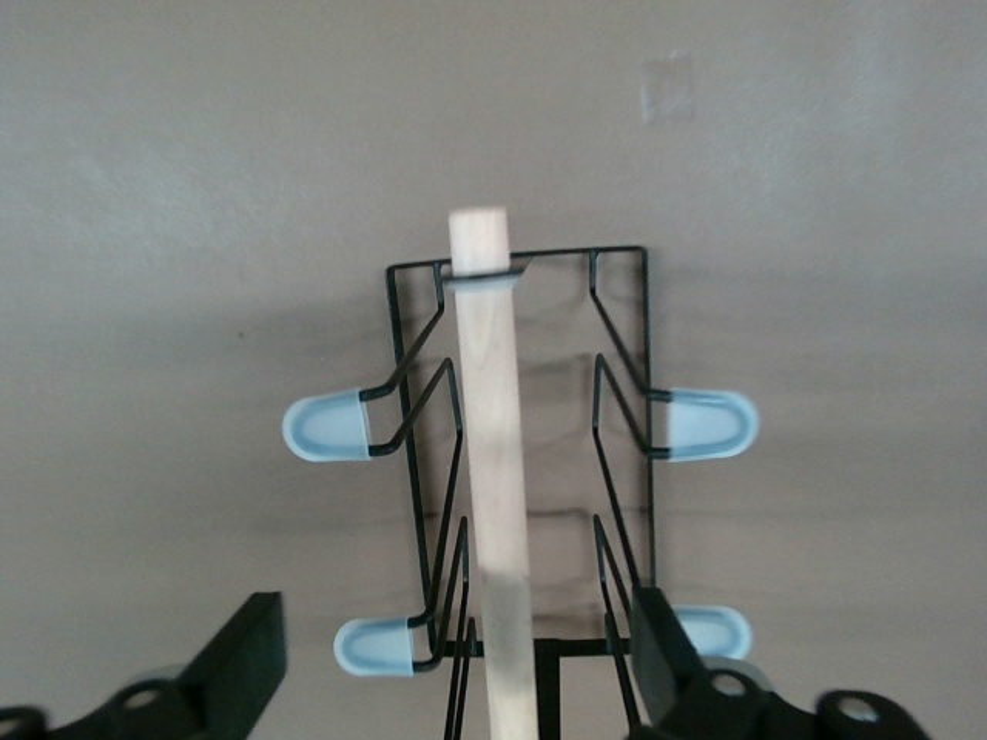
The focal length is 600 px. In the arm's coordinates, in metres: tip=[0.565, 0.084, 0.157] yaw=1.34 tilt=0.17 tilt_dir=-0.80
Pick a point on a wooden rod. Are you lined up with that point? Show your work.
Wooden rod: at (478, 232)
Where the gripper would land: (507, 421)
Offset right in the picture ≈ 0.007 m (measured in the arm's xy plane; from this camera angle, the point appears left of the landing spot)
Offset up in the picture ≈ 0.098 m
Picture right, in the arm's axes = (cos(yaw), sin(yaw)) = (cos(1.34), sin(1.34)) = (0.229, 0.973)
Picture up, in the arm's axes = (-sin(yaw), cos(yaw)) = (-0.973, 0.229)
Move = offset right × picture right + offset up × picture up = 0.007 × (0.229, 0.973) + 0.098 × (-0.973, 0.229) = (-0.094, 0.029) m
Goal = tip + move = (0.565, 0.084) + (-0.094, 0.029) = (0.471, 0.113) m
Length of the move = √((-0.094)² + 0.029²) = 0.098 m
Lined up (within 0.02 m)? 0.098 ≥ 0.02, so no
